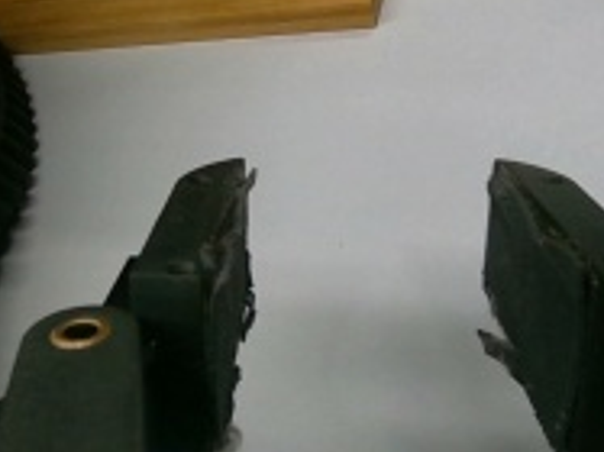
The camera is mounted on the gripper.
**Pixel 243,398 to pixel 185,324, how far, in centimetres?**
approx. 7.8 centimetres

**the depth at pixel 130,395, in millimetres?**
approx. 62 millimetres

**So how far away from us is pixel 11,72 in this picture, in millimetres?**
approx. 237 millimetres

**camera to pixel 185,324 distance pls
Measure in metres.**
approx. 0.075 metres

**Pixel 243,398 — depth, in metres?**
approx. 0.148 metres

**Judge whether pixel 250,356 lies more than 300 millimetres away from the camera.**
no

